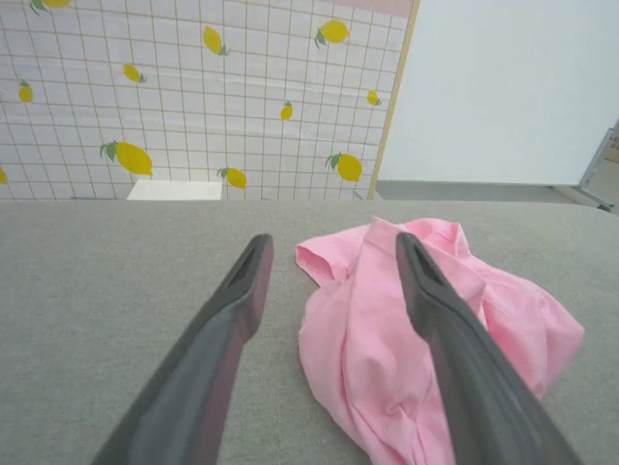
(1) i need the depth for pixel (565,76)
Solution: Along the camera's viewing axis, pixel (565,76) is 1028 mm out.
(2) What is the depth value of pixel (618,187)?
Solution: Along the camera's viewing axis, pixel (618,187) is 1535 mm out.
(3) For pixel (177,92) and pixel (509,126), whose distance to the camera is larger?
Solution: Between pixel (177,92) and pixel (509,126), the object deeper in the scene is pixel (509,126).
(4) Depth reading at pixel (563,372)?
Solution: Pixel (563,372) is at a depth of 234 mm.
